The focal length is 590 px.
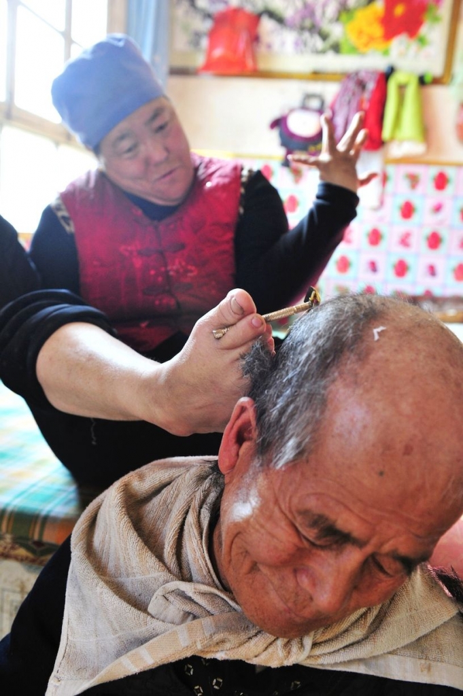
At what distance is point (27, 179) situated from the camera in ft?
10.00

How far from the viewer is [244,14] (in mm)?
3998

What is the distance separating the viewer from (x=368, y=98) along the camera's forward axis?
390 cm

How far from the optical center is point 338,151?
123 centimetres

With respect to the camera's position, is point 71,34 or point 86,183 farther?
point 71,34

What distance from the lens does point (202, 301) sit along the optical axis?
4.23 ft

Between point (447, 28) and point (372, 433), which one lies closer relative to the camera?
point (372, 433)

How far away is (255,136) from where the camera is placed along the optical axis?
4180 mm

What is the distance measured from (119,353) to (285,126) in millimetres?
3390

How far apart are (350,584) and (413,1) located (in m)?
4.22

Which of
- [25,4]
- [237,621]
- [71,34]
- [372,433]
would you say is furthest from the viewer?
[71,34]

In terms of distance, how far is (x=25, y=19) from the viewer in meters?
2.93

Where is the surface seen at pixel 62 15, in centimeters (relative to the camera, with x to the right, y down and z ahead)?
(-96, -189, 334)

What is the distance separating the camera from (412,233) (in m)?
4.09

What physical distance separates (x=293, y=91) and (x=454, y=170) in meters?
1.23

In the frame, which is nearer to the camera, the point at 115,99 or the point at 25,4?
the point at 115,99

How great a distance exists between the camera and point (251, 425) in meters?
0.75

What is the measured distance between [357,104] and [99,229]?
3.09 meters

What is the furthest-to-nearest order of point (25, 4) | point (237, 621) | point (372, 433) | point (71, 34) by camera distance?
point (71, 34)
point (25, 4)
point (237, 621)
point (372, 433)

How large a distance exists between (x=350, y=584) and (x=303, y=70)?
4077 mm

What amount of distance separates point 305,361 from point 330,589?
0.82ft

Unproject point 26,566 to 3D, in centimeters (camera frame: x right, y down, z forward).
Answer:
(-44, 47, 126)

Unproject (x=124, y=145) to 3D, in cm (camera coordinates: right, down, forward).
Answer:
(-26, -50, 145)
